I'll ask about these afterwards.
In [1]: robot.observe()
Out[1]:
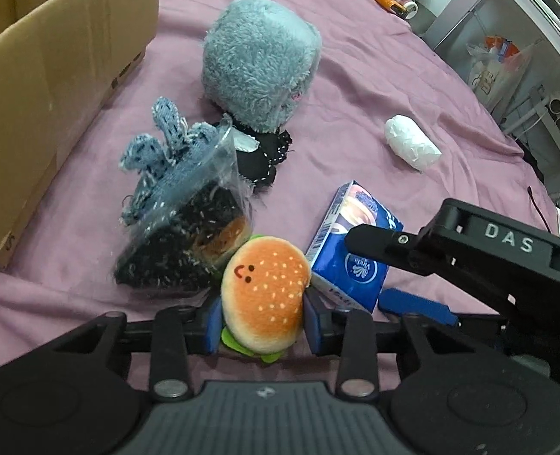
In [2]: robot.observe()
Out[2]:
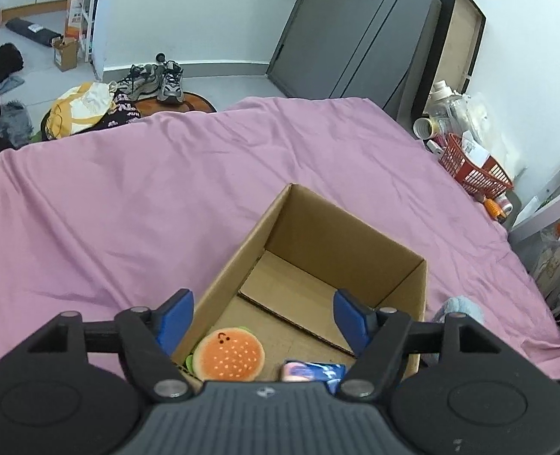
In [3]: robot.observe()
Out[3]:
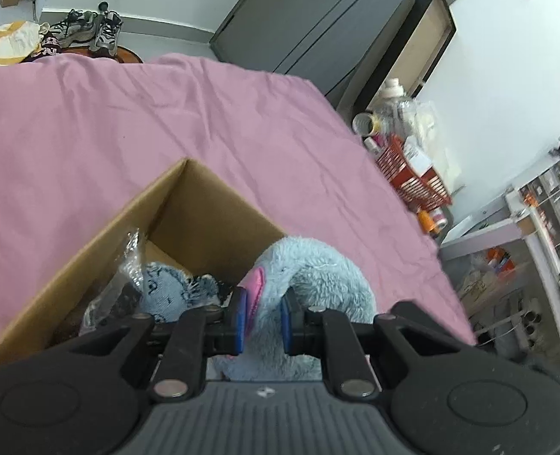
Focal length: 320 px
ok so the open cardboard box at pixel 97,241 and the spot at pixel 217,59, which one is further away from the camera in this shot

spot at pixel 217,59

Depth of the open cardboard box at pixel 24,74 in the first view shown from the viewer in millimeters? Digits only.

82

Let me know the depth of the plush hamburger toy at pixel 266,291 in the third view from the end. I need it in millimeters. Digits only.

125

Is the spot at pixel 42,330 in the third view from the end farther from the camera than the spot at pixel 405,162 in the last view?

no

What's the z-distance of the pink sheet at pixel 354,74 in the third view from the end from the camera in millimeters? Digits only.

259

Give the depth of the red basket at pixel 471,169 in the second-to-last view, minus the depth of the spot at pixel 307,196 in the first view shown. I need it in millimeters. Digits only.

407

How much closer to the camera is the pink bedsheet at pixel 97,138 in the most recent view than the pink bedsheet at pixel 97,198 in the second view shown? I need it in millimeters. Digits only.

44

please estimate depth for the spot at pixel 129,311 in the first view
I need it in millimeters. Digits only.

130

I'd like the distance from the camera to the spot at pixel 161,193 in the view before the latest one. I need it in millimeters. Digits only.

333

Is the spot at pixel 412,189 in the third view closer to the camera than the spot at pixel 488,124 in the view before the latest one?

yes

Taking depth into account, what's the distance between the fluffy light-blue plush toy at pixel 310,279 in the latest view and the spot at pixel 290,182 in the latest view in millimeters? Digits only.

272

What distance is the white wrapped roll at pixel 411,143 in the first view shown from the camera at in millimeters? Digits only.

232

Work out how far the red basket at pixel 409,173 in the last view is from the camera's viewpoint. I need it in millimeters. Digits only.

606

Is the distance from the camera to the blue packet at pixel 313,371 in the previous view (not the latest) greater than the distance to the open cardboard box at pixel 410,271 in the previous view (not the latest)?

no

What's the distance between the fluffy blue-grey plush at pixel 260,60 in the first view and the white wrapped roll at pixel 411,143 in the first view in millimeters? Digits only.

141

